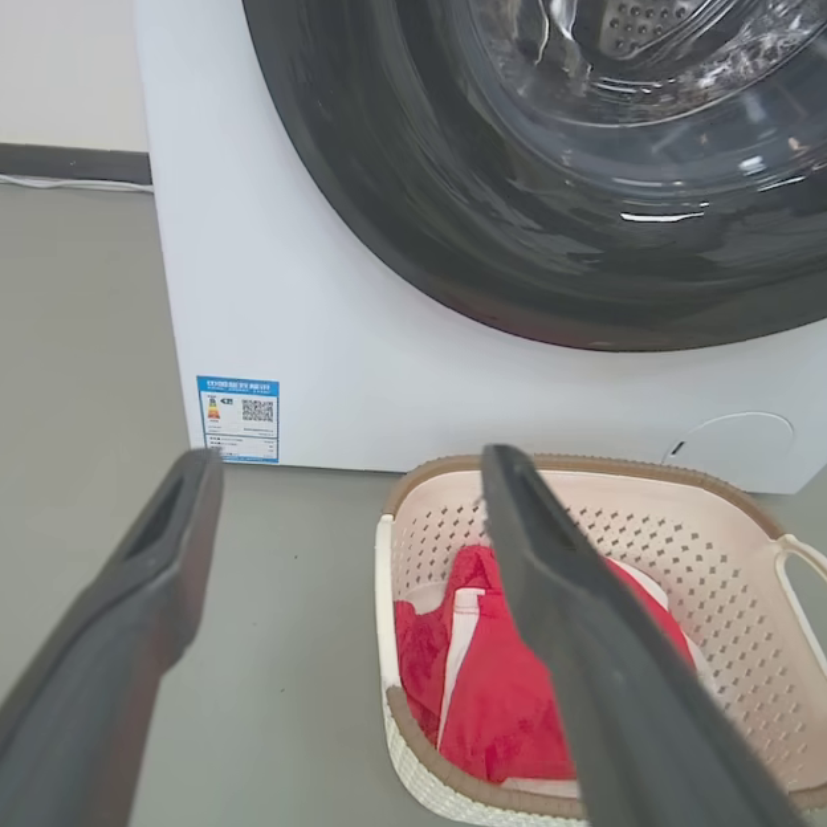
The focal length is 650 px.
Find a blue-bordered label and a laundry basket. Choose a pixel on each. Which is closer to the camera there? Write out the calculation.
Blue-bordered label: pixel (237, 400), depth ≈ 57.7 cm
Laundry basket: pixel (667, 517), depth ≈ 52.2 cm
Compare the depths: 52.2 < 57.7
Answer: laundry basket
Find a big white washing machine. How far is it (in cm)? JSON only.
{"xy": [608, 168], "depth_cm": 41.2}
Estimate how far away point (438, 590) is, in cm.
55.5
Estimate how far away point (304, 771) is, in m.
0.47
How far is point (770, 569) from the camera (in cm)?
47.3
